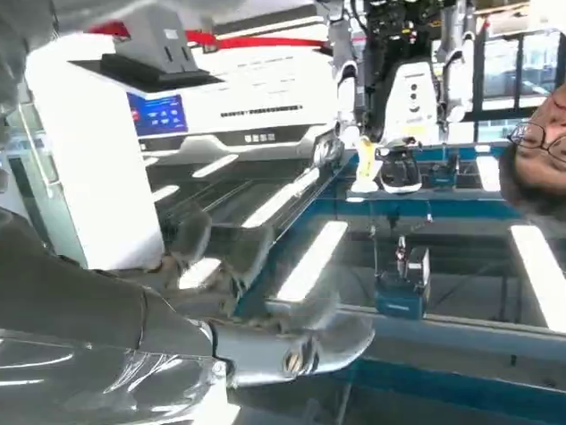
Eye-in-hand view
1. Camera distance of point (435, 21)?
About 176.1 cm.
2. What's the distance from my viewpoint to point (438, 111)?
About 196.3 cm.
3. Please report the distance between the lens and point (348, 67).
About 179.7 cm.
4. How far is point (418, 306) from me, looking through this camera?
About 218.5 cm.
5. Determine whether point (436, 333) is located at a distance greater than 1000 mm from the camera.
Yes.
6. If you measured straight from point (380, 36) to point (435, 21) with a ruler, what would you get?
About 24.8 cm.
